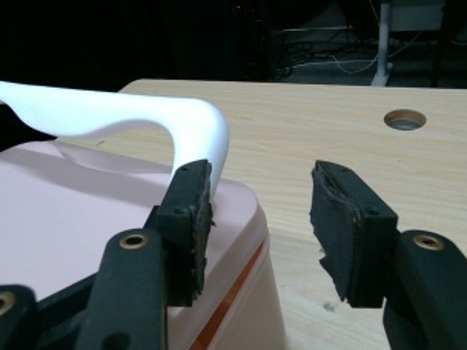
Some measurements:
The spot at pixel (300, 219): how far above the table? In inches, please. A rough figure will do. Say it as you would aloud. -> zero inches
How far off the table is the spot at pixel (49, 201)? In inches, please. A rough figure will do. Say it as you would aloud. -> six inches
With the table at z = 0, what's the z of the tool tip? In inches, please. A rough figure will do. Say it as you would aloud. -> eight inches
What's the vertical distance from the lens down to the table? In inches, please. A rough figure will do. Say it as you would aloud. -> eleven inches
